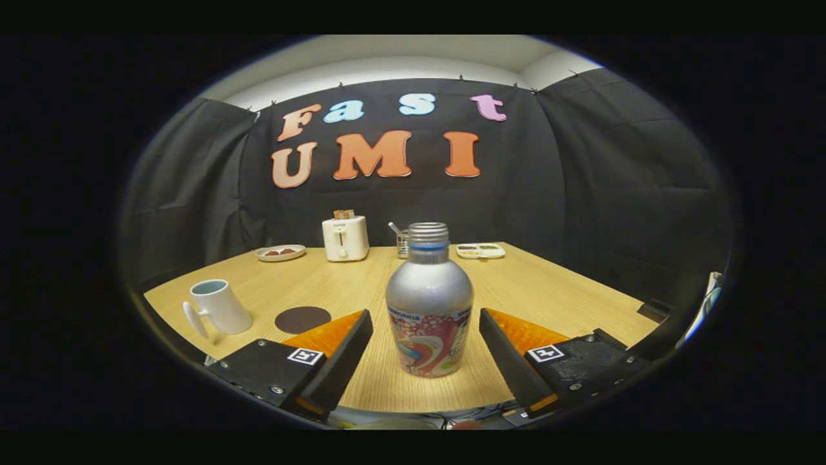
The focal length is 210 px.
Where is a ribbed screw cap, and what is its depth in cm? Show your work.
Pixel: (428, 234)
Opposite edges: (409, 235), (448, 235)
Apparent span = 448 - 409 = 39 px
True span ≈ 2.8 cm
Depth = focal length · true span / apparent span = 210 · 2.8 / 39 = 15.1 cm
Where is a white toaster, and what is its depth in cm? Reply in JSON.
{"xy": [345, 237], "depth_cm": 68.0}
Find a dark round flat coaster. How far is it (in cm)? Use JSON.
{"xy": [302, 319], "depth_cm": 28.7}
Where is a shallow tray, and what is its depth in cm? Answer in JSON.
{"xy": [480, 250], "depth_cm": 71.4}
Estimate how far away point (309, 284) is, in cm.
45.6
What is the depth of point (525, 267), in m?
0.547
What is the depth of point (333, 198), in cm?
97.9
